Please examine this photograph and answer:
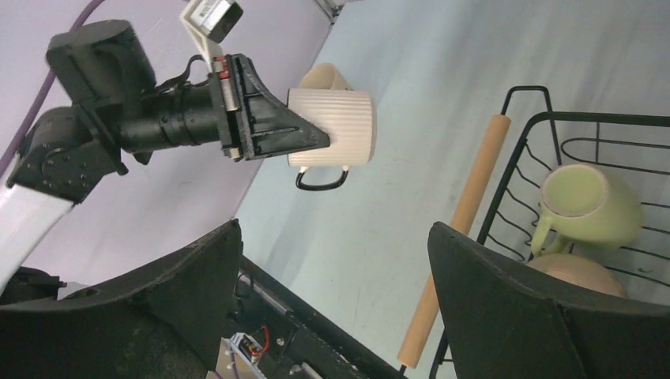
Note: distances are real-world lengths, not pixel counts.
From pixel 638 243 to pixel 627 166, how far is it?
94 mm

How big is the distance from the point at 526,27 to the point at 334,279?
54.4 centimetres

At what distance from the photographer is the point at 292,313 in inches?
25.02

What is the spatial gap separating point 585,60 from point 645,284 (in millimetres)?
319

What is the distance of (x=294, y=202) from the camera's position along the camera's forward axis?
2.434 ft

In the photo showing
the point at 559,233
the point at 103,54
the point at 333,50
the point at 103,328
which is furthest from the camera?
the point at 333,50

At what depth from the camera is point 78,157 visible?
30.8cm

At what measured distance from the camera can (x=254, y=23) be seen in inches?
32.74

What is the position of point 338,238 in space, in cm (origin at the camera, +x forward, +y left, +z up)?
(63.6, -0.1, -9.2)

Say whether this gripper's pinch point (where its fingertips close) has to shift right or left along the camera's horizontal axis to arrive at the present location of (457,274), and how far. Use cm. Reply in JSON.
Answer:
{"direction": "right", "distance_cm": 4.2}

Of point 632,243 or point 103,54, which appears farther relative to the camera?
point 632,243

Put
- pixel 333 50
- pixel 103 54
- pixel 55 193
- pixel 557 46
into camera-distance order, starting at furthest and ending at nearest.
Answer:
1. pixel 333 50
2. pixel 557 46
3. pixel 55 193
4. pixel 103 54

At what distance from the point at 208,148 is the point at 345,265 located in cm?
46.8

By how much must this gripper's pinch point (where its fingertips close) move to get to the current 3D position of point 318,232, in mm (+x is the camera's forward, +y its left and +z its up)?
(522, 37, -67)

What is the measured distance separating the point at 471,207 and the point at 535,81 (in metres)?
0.337

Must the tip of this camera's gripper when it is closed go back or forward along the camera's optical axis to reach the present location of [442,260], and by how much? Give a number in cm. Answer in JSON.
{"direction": "back", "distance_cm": 2.1}

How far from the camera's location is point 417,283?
20.38 inches

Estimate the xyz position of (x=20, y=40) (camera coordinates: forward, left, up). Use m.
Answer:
(0.559, 0.525, 0.246)

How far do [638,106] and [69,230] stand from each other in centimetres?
97.6

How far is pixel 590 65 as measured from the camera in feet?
1.591

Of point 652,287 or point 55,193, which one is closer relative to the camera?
point 55,193

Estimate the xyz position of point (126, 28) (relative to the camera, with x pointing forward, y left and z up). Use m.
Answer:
(0.280, 0.176, 0.135)

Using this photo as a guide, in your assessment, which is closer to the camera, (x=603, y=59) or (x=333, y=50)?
(x=603, y=59)

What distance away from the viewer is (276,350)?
620mm

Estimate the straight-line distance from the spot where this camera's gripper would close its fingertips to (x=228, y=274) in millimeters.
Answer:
47

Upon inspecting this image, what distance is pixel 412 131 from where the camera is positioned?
0.627 metres

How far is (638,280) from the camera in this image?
0.371m
